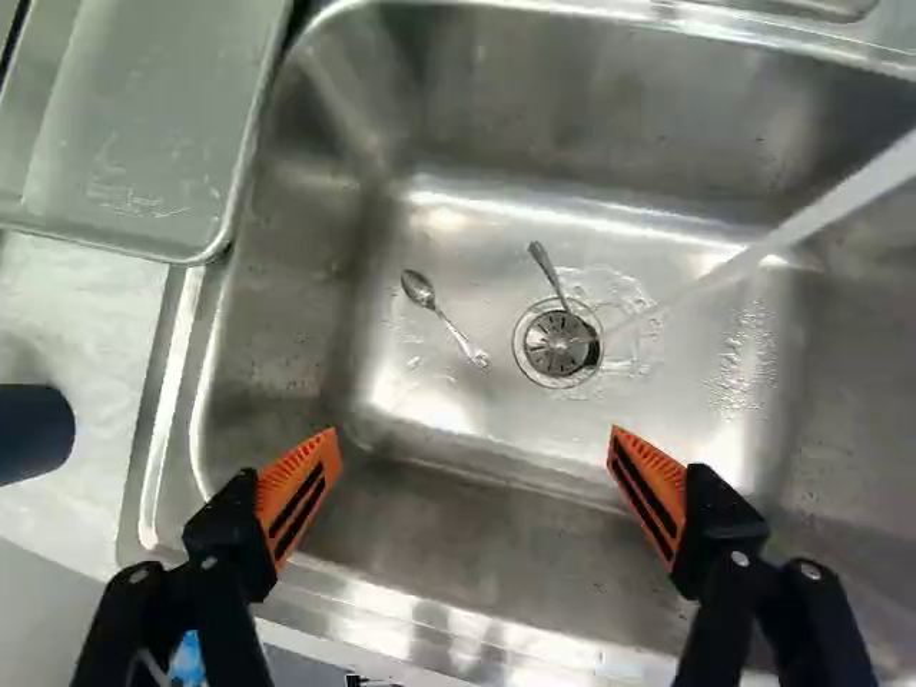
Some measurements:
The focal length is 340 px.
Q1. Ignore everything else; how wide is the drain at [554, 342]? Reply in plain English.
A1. roughly 10.5 cm

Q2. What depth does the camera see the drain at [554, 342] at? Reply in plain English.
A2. Its depth is about 43.2 cm.

